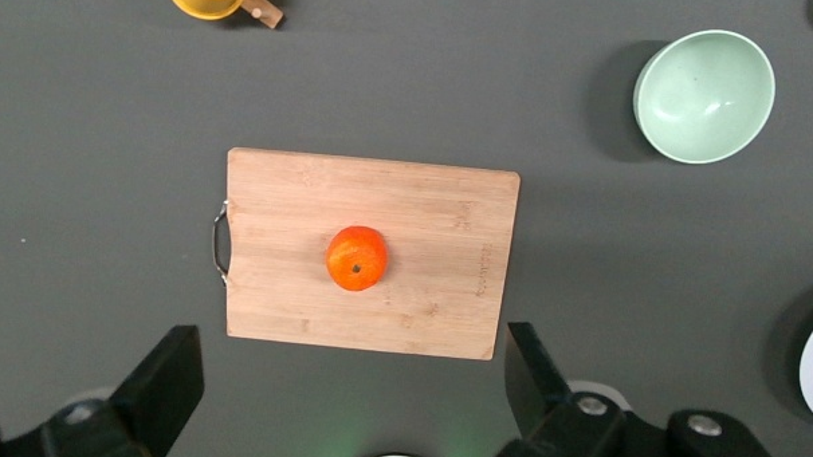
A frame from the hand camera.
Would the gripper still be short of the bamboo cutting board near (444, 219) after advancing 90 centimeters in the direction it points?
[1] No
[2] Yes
[1] No

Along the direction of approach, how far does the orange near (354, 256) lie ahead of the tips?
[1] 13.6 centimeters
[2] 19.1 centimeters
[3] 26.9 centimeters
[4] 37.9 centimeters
[4] 37.9 centimeters

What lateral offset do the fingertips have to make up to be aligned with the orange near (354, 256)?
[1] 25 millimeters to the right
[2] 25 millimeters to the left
[2] 25 millimeters to the left

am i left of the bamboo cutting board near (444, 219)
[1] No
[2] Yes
[2] Yes

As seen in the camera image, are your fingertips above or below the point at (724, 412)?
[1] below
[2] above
[2] above

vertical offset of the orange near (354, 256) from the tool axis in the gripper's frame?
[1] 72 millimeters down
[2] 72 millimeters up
[1] 72 millimeters down

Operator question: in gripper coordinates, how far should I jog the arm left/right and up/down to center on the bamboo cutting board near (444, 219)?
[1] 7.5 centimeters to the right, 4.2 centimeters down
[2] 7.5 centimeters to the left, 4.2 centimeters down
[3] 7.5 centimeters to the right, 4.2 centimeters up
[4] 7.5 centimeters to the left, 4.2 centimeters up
[1] 7.5 centimeters to the right, 4.2 centimeters down

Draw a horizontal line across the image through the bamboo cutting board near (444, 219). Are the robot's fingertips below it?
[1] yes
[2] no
[1] yes

